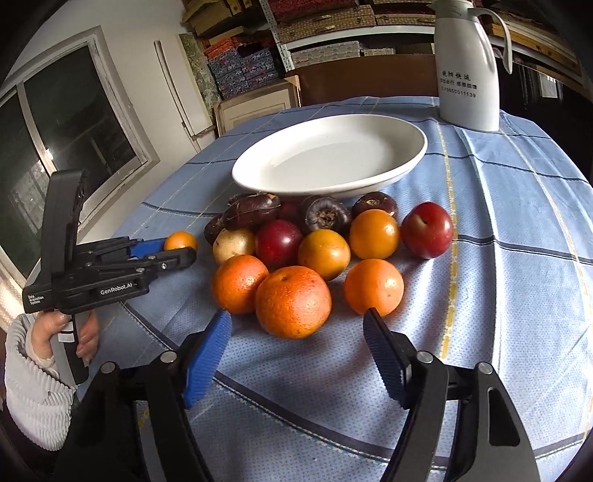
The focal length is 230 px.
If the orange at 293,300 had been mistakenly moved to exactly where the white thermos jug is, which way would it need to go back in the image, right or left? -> Left.
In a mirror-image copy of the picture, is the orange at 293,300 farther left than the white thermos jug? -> No.
